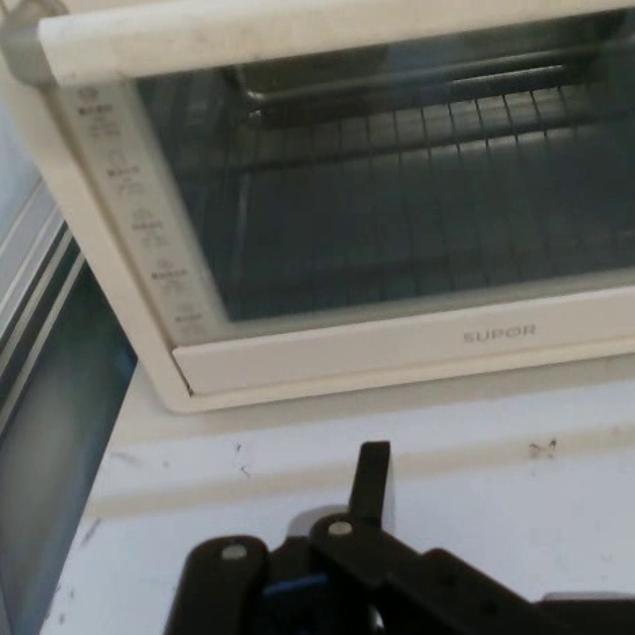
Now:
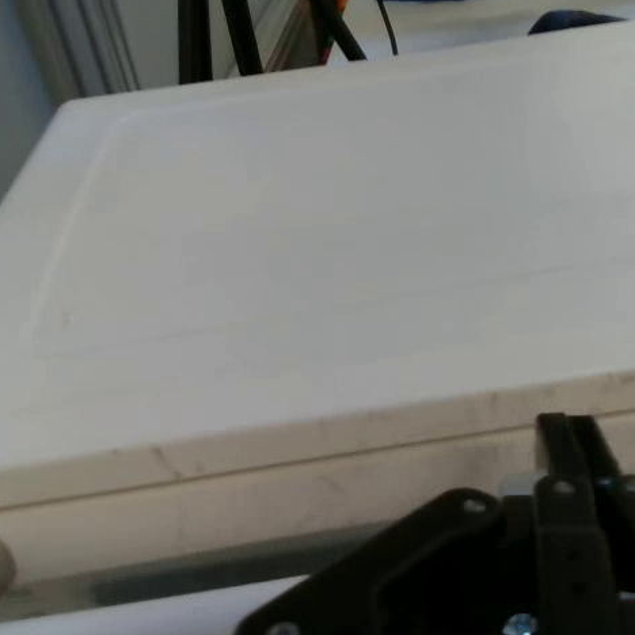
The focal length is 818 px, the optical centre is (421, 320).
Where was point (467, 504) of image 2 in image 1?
on the gripper
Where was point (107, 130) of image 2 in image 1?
out of view
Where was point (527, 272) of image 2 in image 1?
out of view
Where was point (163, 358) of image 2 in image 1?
out of view
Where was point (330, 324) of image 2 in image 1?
out of view
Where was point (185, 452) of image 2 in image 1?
out of view
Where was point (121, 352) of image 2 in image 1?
out of view
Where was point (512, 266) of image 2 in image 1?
out of view
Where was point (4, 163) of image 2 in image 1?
out of view
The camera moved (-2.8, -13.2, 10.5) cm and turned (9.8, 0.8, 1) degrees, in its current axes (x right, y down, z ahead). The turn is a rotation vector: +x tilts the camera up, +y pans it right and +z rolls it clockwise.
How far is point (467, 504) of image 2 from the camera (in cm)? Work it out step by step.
Match in image 1: it moves with the camera, so can't triangulate
Depth by eye ≈ 13.6 cm
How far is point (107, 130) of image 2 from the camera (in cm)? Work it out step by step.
Match in image 1: out of view, so can't triangulate
Depth by eye ≈ 43.8 cm
